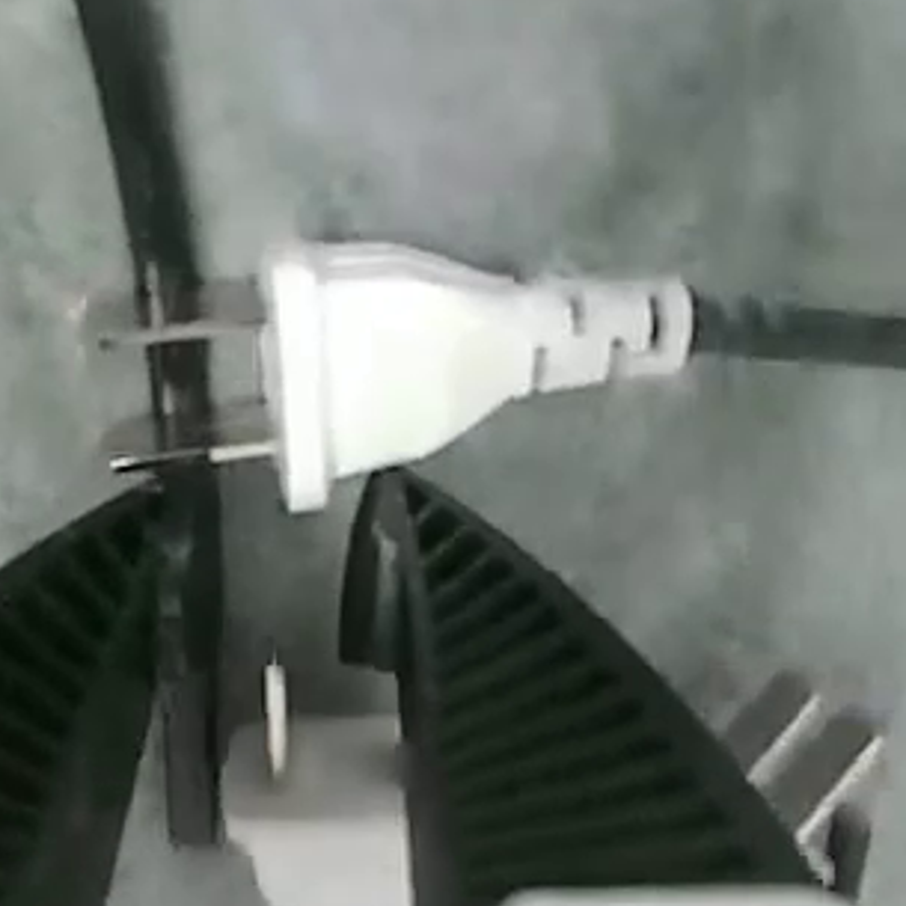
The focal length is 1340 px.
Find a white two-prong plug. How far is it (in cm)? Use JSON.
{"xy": [390, 346], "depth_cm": 12.1}
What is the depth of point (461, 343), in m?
0.124
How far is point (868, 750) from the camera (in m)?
0.164
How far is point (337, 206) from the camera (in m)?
0.124
